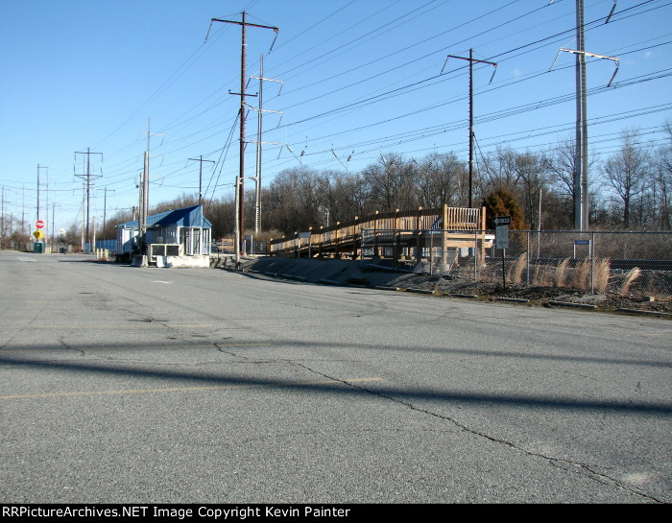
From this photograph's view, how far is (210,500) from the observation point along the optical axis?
3748 mm

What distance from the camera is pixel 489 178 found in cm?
6912

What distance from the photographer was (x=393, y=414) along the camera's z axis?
572cm

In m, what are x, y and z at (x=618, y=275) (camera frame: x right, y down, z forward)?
(9.55, 0.49, 19.33)

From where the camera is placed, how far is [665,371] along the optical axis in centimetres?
802

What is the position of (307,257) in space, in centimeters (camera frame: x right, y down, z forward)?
(-189, -26, 3828)

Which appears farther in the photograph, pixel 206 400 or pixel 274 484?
pixel 206 400

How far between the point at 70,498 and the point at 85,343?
639 cm

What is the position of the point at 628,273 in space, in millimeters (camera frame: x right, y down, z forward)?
(9667, 381, 18922)

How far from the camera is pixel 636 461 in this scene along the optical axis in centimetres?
454

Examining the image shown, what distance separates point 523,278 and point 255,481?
19.4 meters

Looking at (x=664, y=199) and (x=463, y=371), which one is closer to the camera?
(x=463, y=371)

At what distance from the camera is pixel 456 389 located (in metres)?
6.75

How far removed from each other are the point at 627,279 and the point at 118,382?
1656cm

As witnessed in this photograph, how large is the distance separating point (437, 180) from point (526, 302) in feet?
163

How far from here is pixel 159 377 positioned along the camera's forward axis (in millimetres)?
7203

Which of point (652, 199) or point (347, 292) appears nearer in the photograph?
point (347, 292)

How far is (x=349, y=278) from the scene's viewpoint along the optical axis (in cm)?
2791

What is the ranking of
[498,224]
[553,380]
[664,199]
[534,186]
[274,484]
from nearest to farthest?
[274,484], [553,380], [498,224], [664,199], [534,186]

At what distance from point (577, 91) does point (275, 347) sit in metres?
25.4

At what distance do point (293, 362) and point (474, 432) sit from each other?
361cm

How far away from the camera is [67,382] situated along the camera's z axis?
686 cm

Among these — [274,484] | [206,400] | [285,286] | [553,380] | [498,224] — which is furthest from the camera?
[285,286]
